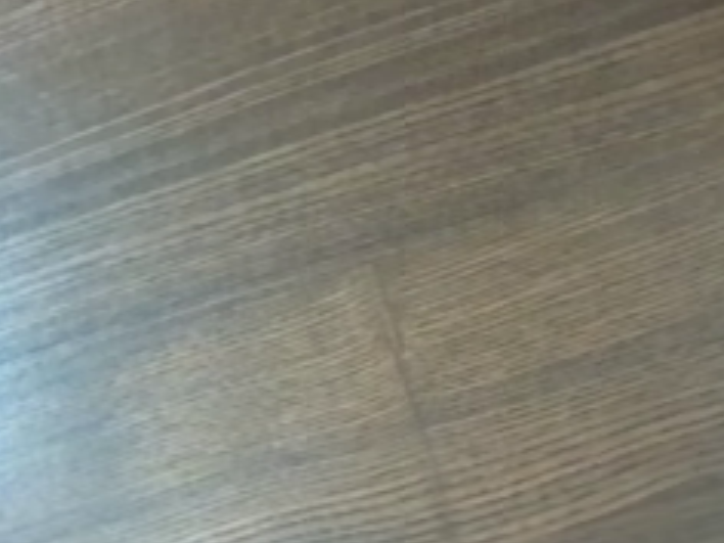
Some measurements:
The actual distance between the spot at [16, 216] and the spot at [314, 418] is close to 11.8 centimetres.
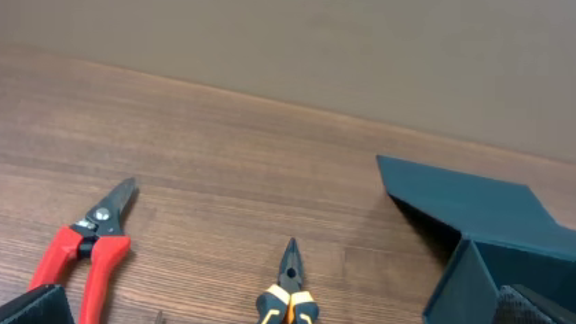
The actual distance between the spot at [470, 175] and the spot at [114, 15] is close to 49.8 centimetres.
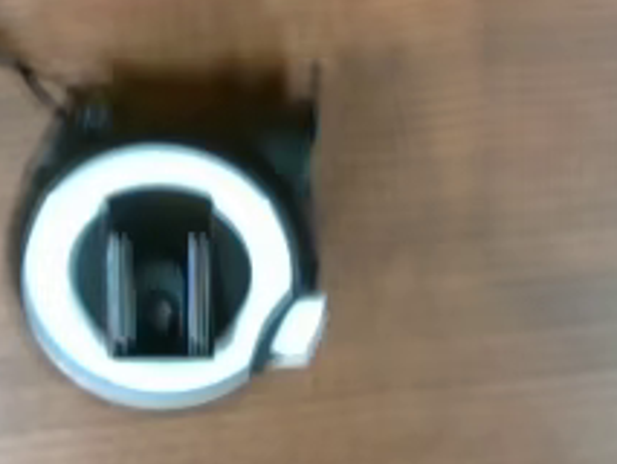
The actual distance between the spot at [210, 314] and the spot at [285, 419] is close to 5.8 centimetres.
